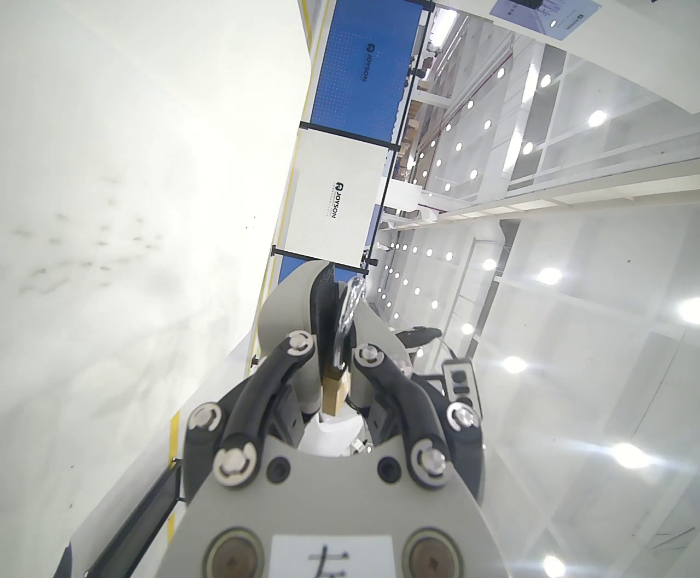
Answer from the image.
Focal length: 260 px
Is the spot at (93, 463) in excess of 45 centimetres from the lens? Reply YES or NO. NO
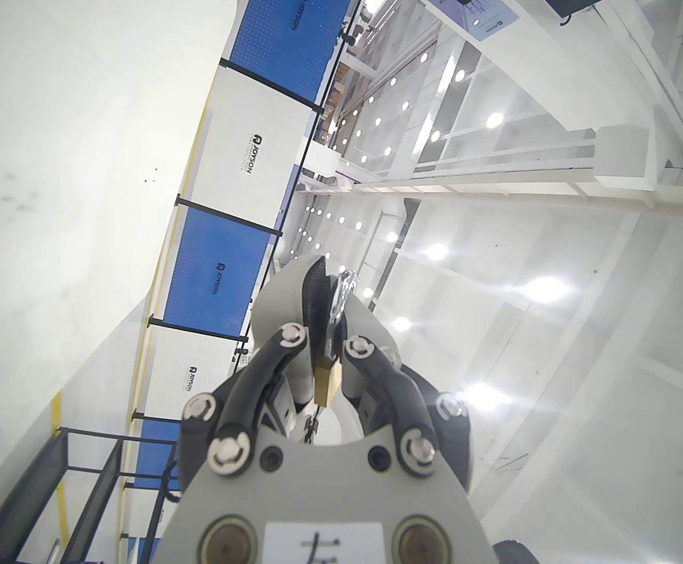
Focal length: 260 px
Is the spot at (505, 45) in excess of 100 centimetres from the lens? Reply YES or NO. YES
